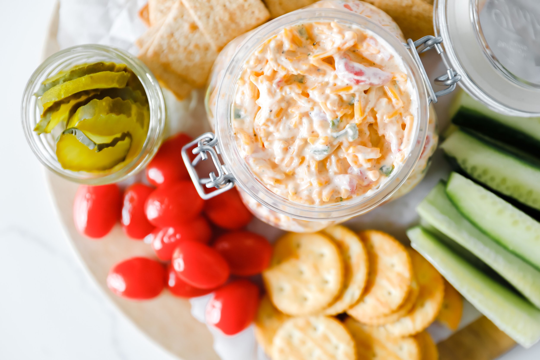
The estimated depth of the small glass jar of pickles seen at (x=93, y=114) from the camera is 256 millimeters.
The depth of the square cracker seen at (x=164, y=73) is 301 millimeters.
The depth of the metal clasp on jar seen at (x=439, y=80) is 258 millimeters.
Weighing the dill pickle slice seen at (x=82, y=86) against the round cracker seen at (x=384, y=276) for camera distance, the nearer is the dill pickle slice.
